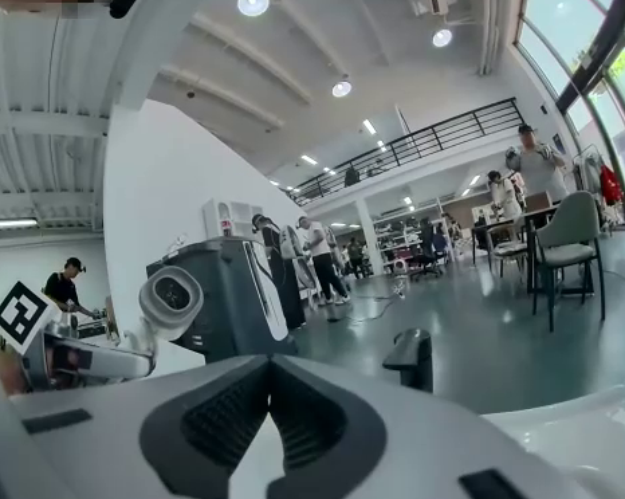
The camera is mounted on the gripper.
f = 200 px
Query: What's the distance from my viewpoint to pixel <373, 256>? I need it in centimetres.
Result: About 546.6 cm.
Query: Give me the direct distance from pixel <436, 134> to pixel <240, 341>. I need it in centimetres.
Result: About 623.4 cm.
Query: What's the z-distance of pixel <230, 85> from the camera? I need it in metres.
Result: About 4.453 m.
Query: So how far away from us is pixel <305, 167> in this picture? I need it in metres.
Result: About 7.860 m.
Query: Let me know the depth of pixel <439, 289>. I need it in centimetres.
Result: About 271.7 cm.
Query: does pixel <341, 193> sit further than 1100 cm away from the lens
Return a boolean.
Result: False
